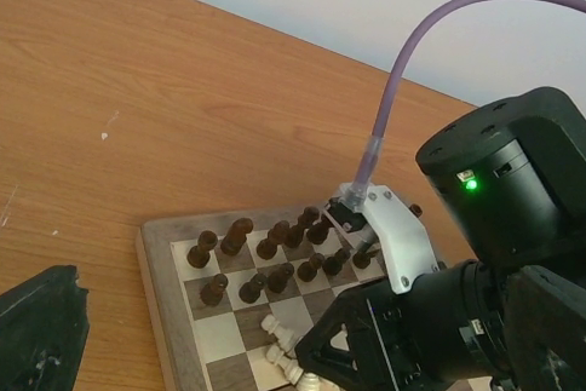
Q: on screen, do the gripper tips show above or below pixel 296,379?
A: above
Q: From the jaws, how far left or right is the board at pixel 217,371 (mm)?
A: 52 millimetres left
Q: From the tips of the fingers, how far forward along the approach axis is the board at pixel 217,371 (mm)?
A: roughly 145 millimetres
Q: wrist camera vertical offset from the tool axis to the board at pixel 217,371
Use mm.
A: 211 millimetres down
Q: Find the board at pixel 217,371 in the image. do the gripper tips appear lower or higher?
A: higher
